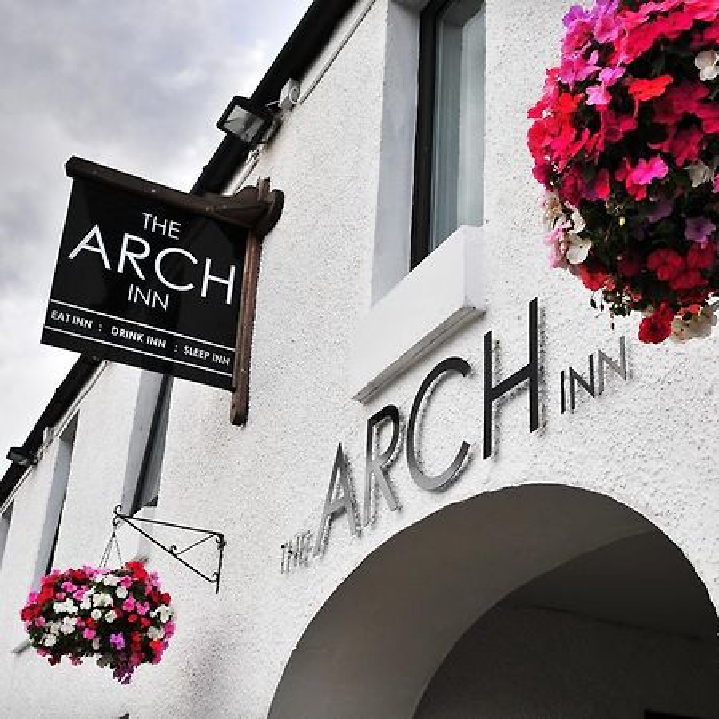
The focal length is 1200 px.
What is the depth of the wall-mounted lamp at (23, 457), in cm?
1257.8
